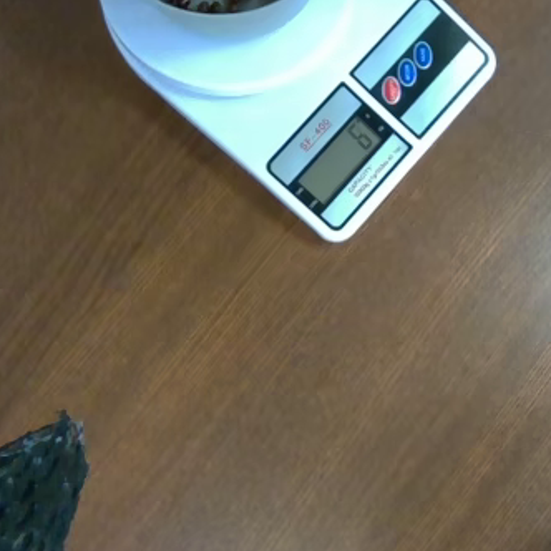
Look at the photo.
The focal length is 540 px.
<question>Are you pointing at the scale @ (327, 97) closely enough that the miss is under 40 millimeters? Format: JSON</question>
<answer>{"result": true}</answer>
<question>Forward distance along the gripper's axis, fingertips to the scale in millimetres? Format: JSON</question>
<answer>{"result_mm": 249}</answer>
